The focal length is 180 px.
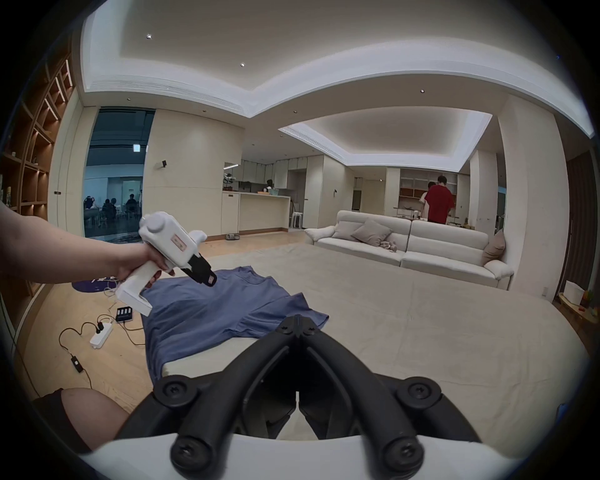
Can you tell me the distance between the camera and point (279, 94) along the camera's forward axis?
216.3cm

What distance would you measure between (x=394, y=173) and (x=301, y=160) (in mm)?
3038

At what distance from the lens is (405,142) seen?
3.43 m

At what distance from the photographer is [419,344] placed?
0.33m

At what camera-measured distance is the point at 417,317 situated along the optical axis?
448 millimetres

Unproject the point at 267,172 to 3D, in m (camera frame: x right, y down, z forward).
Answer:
(-1.254, -2.605, 6.389)

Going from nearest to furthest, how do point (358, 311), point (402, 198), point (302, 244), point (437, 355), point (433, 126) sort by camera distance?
point (437, 355), point (358, 311), point (302, 244), point (433, 126), point (402, 198)

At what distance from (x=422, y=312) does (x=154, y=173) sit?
3387 mm

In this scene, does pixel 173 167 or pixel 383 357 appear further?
pixel 173 167

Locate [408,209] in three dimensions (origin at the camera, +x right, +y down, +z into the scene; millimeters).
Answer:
(3505, -1003, 5001)

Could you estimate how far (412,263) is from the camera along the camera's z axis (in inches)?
63.26

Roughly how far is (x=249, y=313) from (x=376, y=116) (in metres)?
3.67

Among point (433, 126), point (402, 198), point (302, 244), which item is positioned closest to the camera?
point (302, 244)

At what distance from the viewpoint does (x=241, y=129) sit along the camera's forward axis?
3.05m

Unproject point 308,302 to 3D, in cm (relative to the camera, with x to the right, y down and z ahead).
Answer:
(2.6, 20.0, 54.4)

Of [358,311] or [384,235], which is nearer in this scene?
[358,311]

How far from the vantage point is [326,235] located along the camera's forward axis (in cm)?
250.5

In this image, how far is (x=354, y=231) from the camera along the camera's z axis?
237.1cm

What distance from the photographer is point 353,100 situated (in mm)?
1896

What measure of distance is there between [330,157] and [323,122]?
6.179ft

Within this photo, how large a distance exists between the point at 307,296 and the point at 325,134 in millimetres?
4378

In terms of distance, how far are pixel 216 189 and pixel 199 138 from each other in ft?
3.31

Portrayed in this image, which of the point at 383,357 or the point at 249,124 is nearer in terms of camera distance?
the point at 383,357
